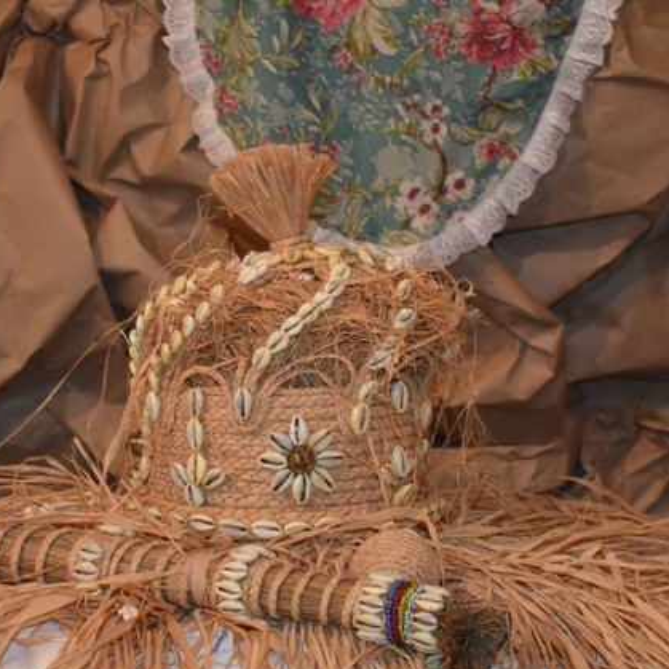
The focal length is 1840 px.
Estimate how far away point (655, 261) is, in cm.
149.1
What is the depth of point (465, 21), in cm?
137.7
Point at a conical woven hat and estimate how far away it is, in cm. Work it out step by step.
Location: (289, 369)
Edges: (229, 532), (328, 162)
Apparent span = √((328 - 229)² + (532 - 162)²) = 383 px
Real span ≈ 24.9 cm
Distance = focal length × real span / apparent span = 1840 × 24.9 / 383 = 119.6 cm
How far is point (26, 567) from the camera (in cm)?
119.7
